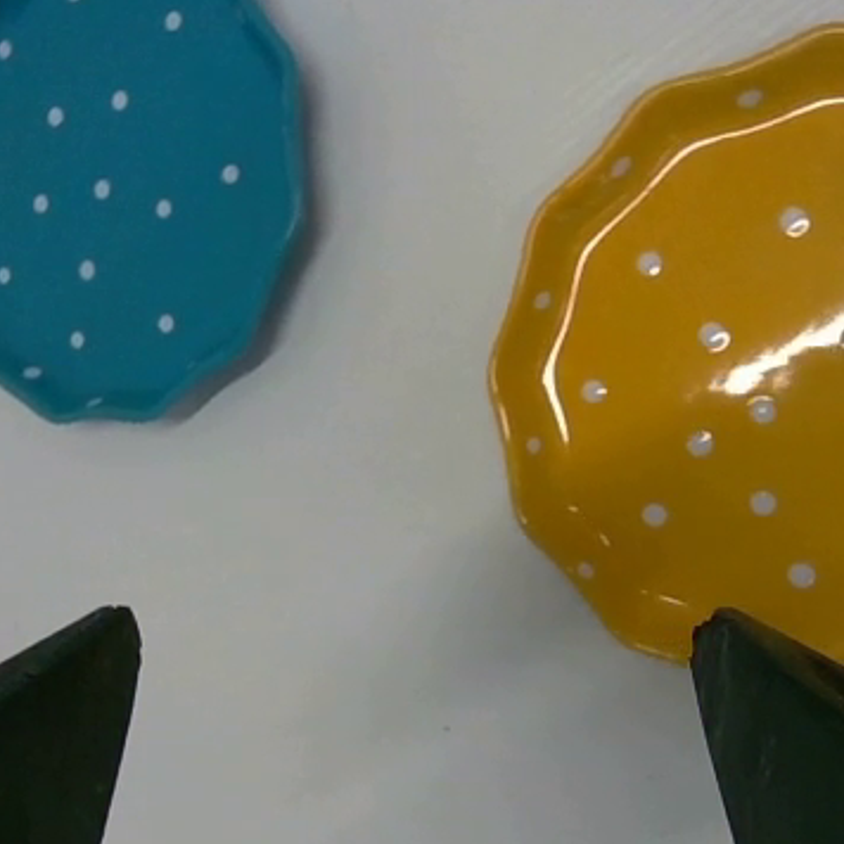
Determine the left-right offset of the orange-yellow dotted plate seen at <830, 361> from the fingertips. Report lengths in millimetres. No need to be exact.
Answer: Right 125 mm.
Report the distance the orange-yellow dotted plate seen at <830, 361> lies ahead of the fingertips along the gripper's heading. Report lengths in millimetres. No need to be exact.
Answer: 130 mm.
